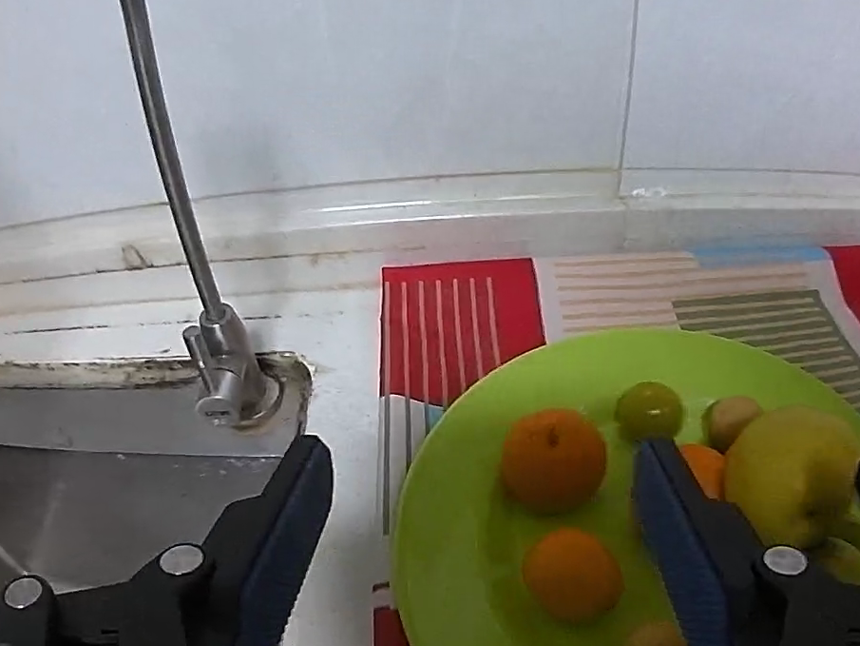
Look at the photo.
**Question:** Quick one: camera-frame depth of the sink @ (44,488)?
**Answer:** It's 24.8 cm away.

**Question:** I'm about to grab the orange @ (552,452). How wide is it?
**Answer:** 4.2 cm wide.

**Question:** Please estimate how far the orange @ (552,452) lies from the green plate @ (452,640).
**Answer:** They're about 8.0 cm apart.

